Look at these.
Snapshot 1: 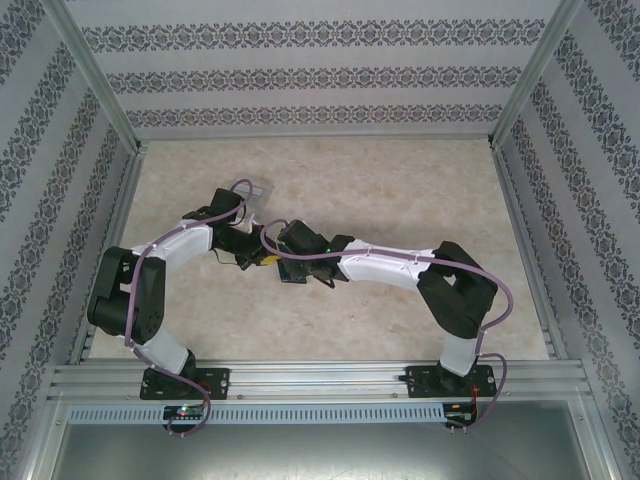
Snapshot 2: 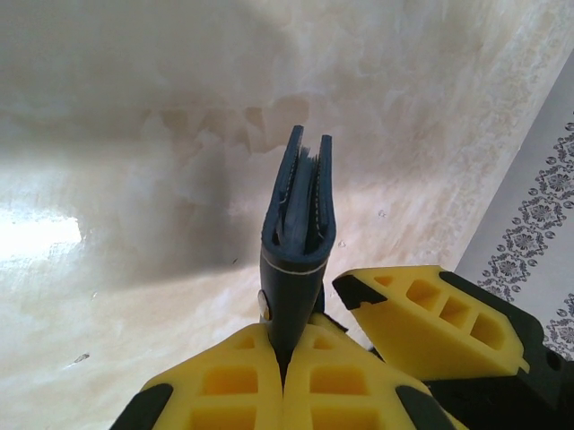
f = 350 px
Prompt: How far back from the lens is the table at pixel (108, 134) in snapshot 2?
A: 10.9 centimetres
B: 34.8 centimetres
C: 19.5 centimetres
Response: A

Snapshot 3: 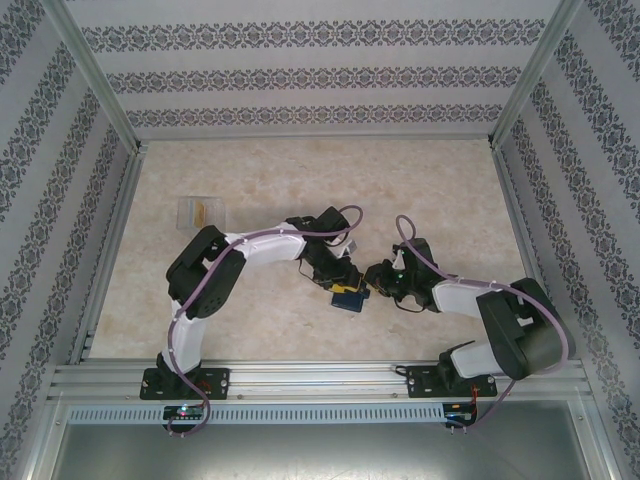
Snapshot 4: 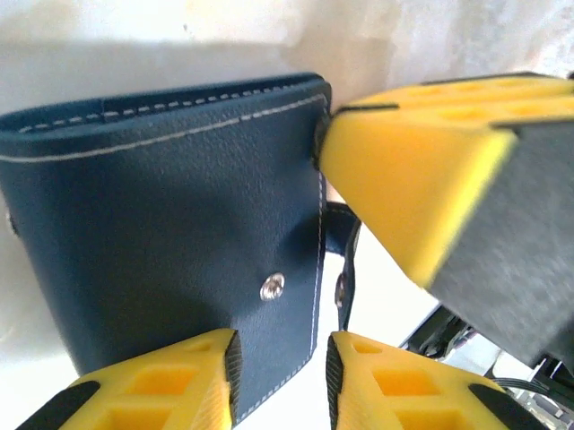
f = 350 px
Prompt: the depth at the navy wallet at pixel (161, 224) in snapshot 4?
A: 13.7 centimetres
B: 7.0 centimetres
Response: B

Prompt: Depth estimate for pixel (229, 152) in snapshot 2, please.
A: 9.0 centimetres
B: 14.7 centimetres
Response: B

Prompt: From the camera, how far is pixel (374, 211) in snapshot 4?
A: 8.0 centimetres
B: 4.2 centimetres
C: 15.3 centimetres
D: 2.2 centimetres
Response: A

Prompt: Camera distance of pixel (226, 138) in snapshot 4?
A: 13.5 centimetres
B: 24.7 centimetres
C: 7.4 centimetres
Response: C

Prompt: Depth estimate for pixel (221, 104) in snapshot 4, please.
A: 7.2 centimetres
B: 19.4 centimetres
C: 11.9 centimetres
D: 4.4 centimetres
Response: A

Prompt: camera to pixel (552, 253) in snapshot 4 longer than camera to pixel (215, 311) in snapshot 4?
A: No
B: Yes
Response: A

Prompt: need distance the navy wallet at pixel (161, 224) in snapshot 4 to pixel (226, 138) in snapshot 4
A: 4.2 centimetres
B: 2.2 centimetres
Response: B

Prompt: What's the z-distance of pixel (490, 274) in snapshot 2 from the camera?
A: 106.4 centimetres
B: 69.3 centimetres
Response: B

